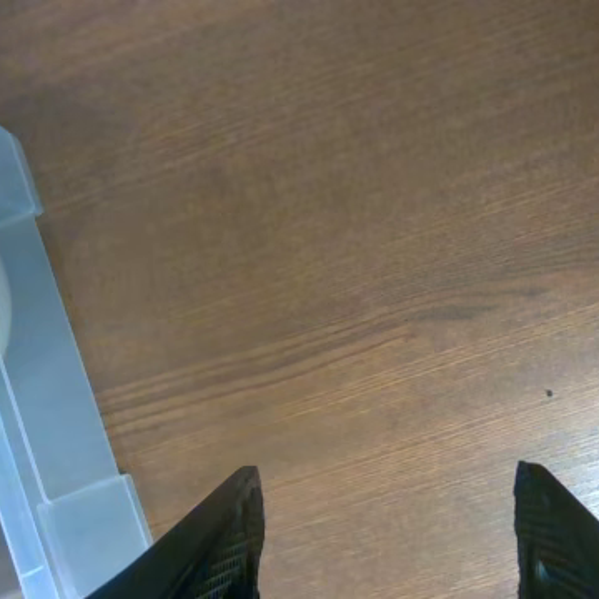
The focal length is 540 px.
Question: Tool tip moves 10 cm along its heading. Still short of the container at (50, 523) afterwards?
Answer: yes

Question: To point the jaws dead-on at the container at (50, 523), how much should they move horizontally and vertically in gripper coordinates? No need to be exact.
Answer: left: 7 in, down: 6 in

